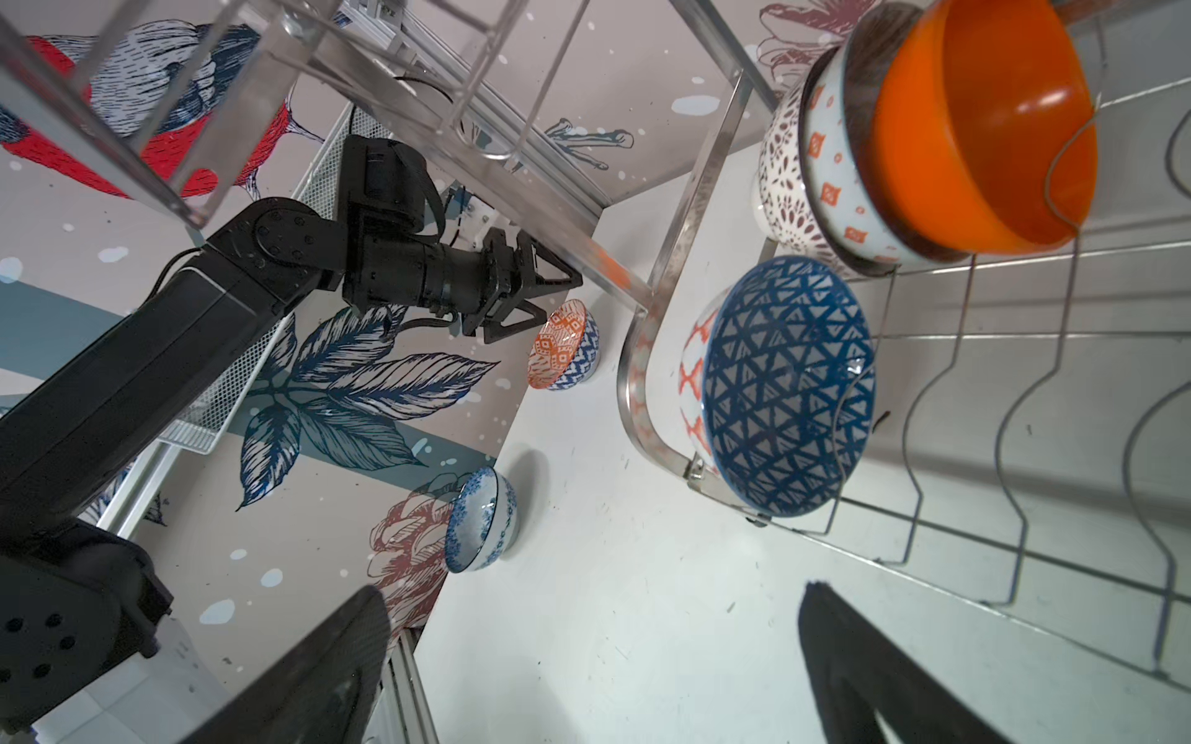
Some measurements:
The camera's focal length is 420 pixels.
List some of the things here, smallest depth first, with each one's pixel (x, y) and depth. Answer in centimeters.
- orange bowl: [1019, 243], 16.7 cm
- white orange patterned bowl: [841, 182], 18.5 cm
- white orange patterned bowl: [692, 363], 18.7 cm
- white orange patterned bowl: [781, 206], 21.3 cm
- blue white floral bowl: [777, 386], 24.9 cm
- blue white floral bowl: [482, 523], 53.9 cm

